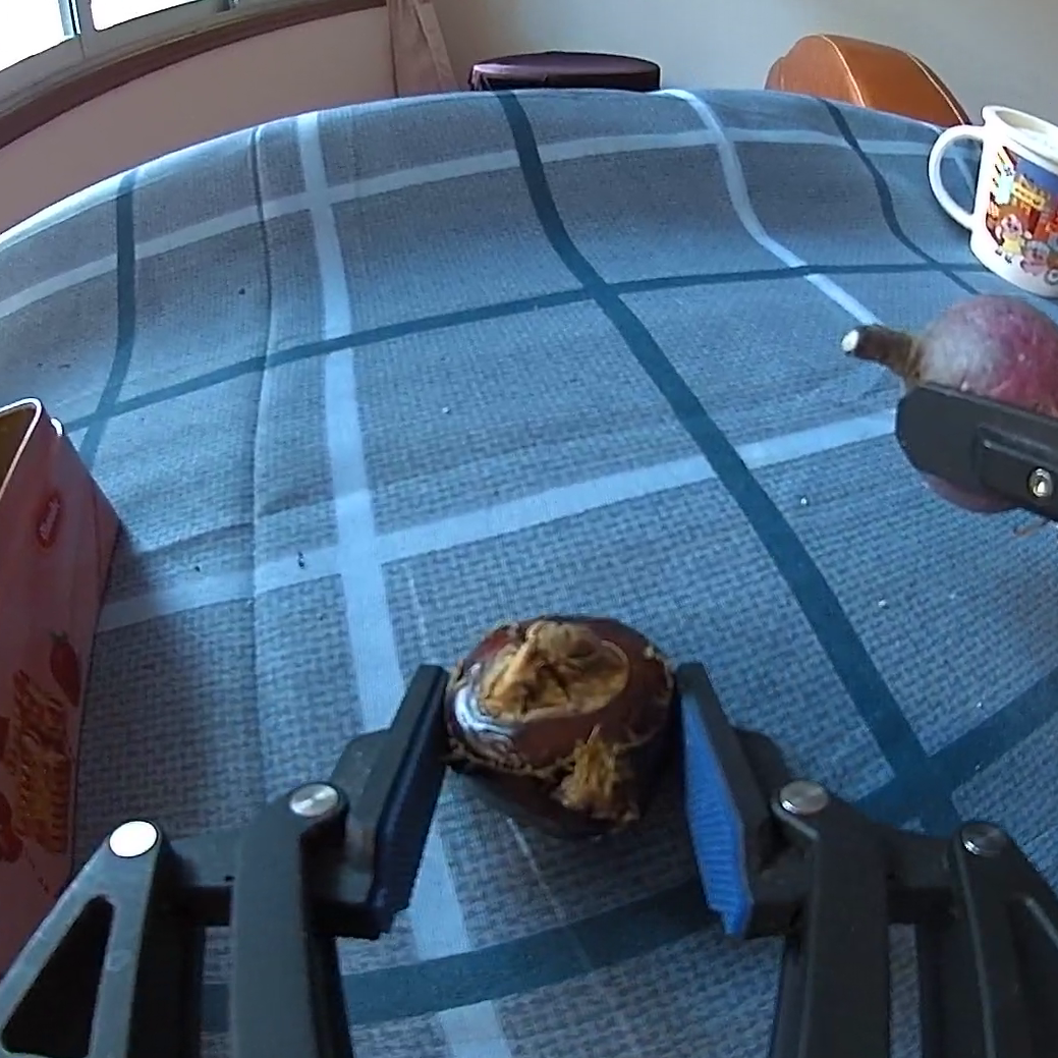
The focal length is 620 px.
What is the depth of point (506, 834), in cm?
11.1
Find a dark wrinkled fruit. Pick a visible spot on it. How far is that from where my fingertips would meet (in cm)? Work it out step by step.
Where the fingertips would meet: pixel (558, 685), depth ≈ 13.1 cm
Dark wrinkled fruit: pixel (557, 707), depth ≈ 9.9 cm
Ahead = object depth − fingertip depth = 9.9 − 13.1 = -3.2 cm
Right of the fingertips ≈ 0.0 cm
Down from the fingertips ≈ -0.5 cm
Total distance = √(ahead² + right² + down²) = √((-3.2)² + 0.0² + (-0.5)²) = 3.2 cm
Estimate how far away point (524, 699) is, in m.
0.099
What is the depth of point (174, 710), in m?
0.124
